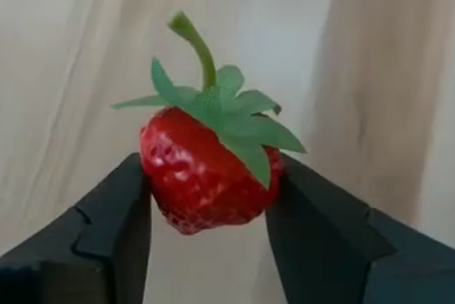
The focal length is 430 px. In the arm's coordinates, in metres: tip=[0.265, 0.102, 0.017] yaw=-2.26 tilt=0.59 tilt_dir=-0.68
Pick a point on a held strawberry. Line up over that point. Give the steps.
Held strawberry: at (210, 156)
Where the gripper would land: (216, 175)
Error right in the picture ≈ -0.003 m
Error up in the picture ≈ 0.002 m
Picture right, in the arm's axes = (cos(yaw), sin(yaw)) = (cos(-2.26), sin(-2.26)) = (-0.636, -0.772)
Picture up, in the arm's axes = (-sin(yaw), cos(yaw)) = (0.772, -0.636)
Move = error right × picture right + error up × picture up = -0.003 × (-0.636, -0.772) + 0.002 × (0.772, -0.636) = (0.003, 0.001) m
Goal = tip + move = (0.265, 0.102) + (0.003, 0.001) = (0.268, 0.103) m
Distance to move = √(0.003² + 0.001²) = 0.003 m
Lined up to begin with (within 0.02 m)? 0.003 < 0.02, so yes
